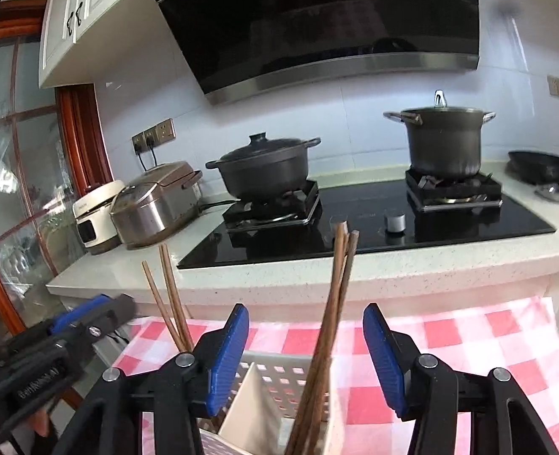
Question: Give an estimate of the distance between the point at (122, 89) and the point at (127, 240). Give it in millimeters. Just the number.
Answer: 778

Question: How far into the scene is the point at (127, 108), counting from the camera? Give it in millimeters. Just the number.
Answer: 994

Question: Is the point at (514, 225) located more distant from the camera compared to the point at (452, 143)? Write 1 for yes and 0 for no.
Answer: 0

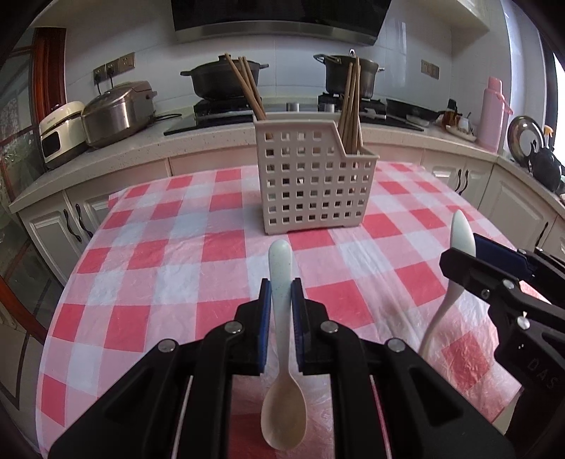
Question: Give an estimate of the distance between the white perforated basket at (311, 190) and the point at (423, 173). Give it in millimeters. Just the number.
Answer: 436

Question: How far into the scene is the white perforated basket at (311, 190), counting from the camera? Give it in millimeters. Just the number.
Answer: 258

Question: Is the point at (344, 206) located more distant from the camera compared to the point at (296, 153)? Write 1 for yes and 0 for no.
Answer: 1

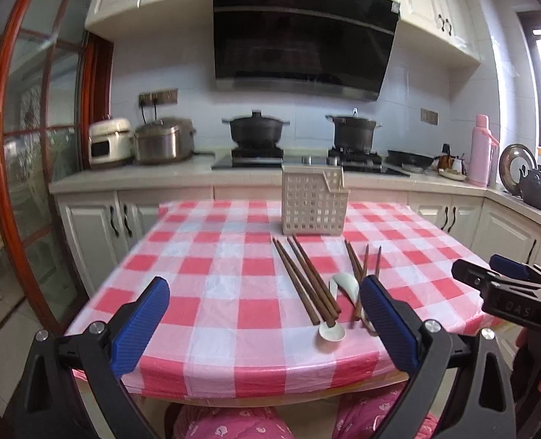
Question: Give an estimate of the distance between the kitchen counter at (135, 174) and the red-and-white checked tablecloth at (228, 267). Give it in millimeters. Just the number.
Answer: 615

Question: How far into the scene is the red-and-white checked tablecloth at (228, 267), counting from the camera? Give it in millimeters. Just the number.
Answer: 395

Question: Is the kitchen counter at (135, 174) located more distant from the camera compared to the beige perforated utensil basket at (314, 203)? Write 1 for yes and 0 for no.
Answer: 1

